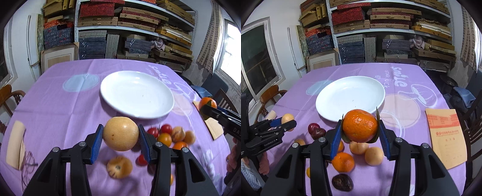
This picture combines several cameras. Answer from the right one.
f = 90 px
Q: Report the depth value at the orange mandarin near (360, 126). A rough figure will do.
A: 0.10 m
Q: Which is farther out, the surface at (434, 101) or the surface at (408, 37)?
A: the surface at (408, 37)
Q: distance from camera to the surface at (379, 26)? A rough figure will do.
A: 0.93 m
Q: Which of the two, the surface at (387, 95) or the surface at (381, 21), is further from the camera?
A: the surface at (381, 21)
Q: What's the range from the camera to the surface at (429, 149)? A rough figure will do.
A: 0.05 m
